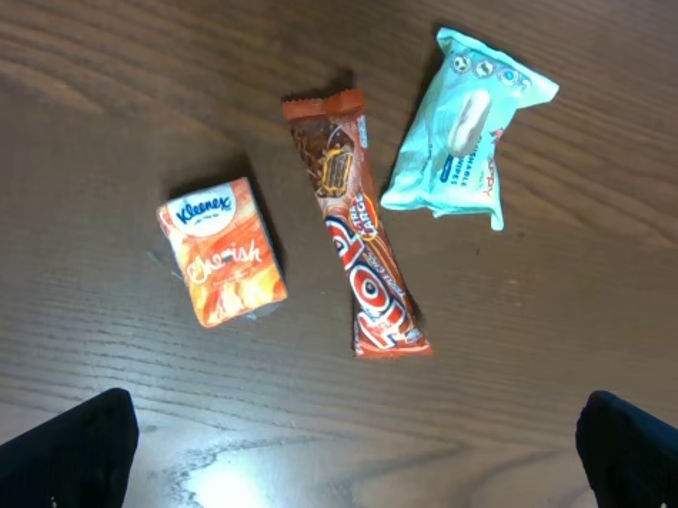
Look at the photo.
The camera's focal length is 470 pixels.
1. How far to the left or right of where the gripper is pointing is the teal packet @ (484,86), in centimetres? Tell me briefly.
Estimate: 7.8cm to the right.
2. i need the depth for the teal packet
(in centimetres) Tell me briefly.
28.2cm from the camera.
